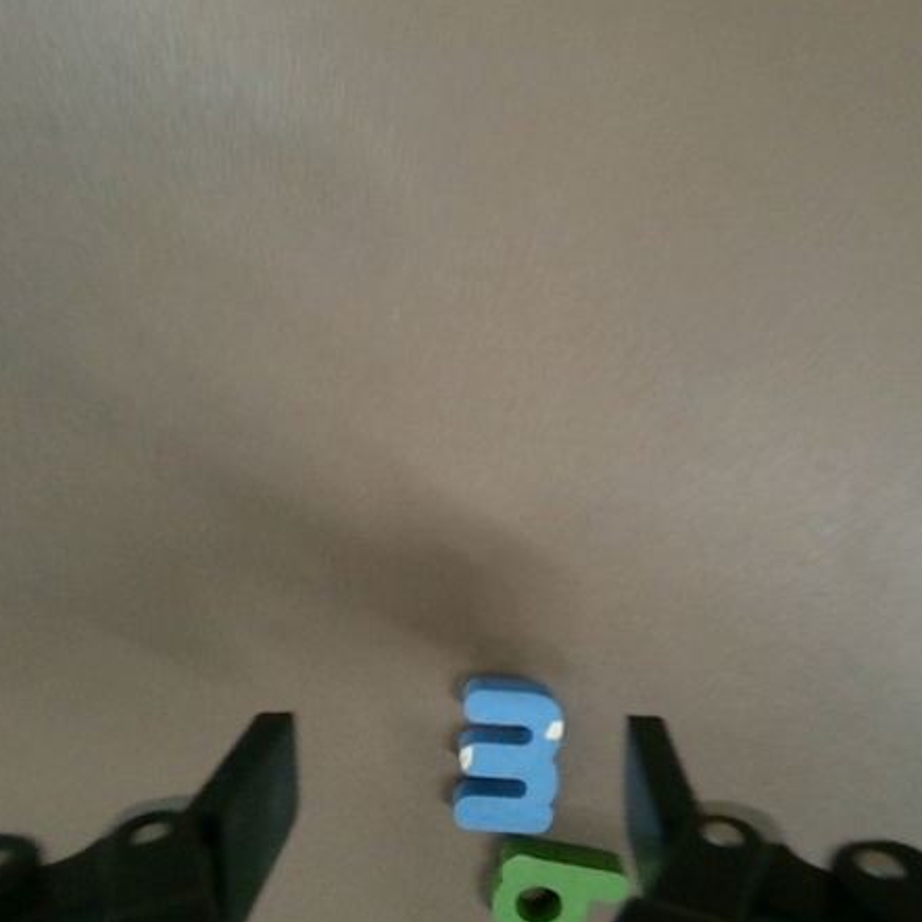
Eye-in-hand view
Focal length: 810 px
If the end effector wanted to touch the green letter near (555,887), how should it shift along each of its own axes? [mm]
22 right, 42 down, 30 forward
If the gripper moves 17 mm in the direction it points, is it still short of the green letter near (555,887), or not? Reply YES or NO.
YES
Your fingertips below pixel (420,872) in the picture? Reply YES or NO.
NO
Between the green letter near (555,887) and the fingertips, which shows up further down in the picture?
the green letter near (555,887)
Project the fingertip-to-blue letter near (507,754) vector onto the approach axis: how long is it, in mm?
27
